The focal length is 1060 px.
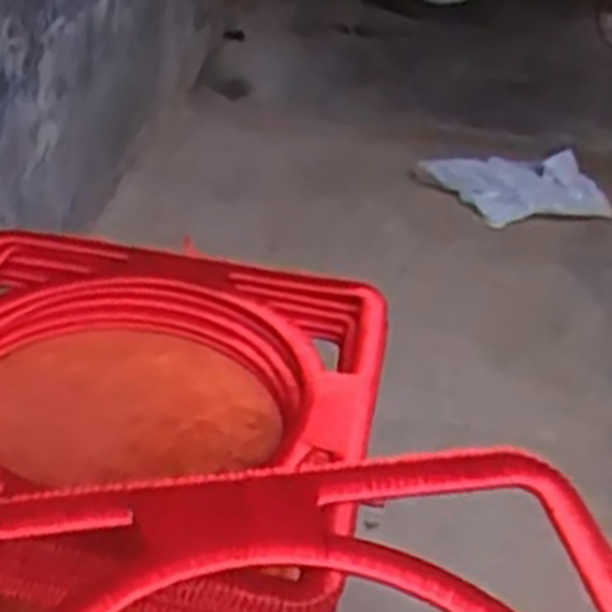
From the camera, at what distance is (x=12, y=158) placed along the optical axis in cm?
113.8

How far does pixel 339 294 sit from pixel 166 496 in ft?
1.278

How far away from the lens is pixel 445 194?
1.735m

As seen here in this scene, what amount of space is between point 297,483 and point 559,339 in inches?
38.20

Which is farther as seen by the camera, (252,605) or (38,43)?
(38,43)

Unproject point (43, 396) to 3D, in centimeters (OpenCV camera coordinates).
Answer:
(-18.8, 6.5, 75.4)

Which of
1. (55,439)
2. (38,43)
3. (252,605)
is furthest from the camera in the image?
(38,43)

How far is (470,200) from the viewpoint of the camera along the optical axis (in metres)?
1.690

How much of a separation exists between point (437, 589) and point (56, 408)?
381mm

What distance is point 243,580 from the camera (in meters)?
0.578

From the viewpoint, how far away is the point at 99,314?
2.724 ft

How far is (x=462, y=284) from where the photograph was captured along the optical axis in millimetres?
1564

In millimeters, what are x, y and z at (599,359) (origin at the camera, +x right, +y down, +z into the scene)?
(373, 69, 1369)

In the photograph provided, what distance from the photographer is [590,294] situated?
1.547 meters

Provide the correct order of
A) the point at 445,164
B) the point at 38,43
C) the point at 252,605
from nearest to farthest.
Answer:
1. the point at 252,605
2. the point at 38,43
3. the point at 445,164

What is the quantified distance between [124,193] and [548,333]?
2.314 feet

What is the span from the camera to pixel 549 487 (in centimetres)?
49.1

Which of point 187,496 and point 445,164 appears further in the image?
point 445,164

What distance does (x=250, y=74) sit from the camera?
2.267m

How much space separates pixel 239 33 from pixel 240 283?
60.68 inches

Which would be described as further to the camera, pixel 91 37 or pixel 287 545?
pixel 91 37

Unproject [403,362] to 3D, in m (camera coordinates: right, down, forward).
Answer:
(0.136, 0.080, 1.491)

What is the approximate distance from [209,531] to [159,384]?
34.0cm
